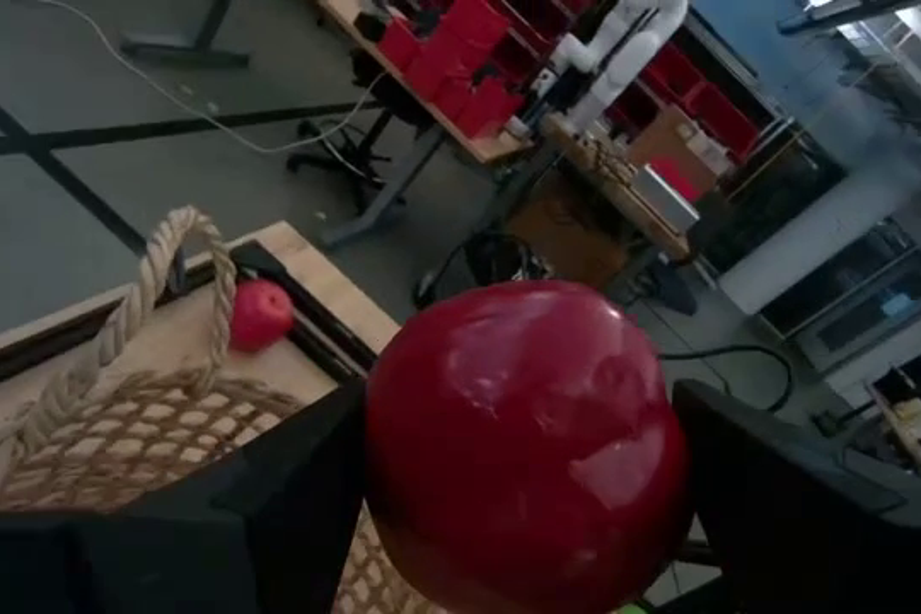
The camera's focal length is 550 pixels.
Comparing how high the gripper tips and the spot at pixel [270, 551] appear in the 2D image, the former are higher.
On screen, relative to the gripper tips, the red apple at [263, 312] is higher.
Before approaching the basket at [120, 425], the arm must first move 217 mm to the left and 114 mm down.
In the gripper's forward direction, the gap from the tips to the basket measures 176 mm.
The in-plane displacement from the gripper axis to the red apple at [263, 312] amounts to 192 mm to the left and 104 mm down.
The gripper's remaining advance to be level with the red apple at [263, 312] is 339 mm.
